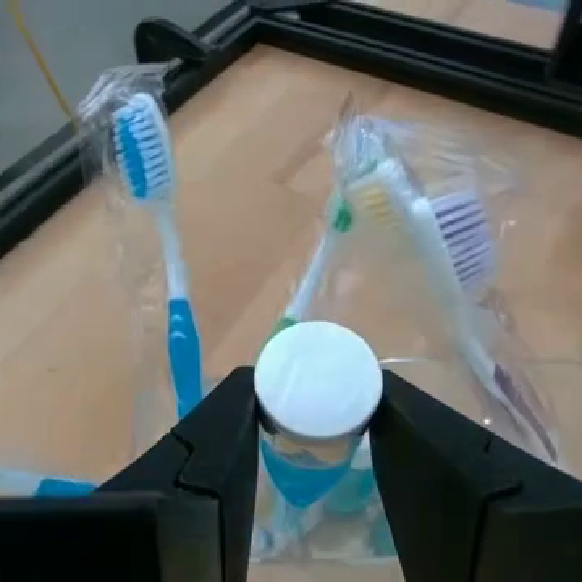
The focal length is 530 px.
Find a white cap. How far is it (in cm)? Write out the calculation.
Location: (319, 372)
Edge pixels: (254, 382), (380, 382)
Size in pixels = 380 - 254 = 126 px
Physical size: about 2.2 cm
Depth = focal length * physical size / size in pixels = 530 * 2.2 / 126 = 9.3 cm
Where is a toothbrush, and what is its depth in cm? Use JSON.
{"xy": [143, 146], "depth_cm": 13.1}
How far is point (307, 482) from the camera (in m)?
0.11
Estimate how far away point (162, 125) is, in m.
0.14
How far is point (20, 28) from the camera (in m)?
2.19
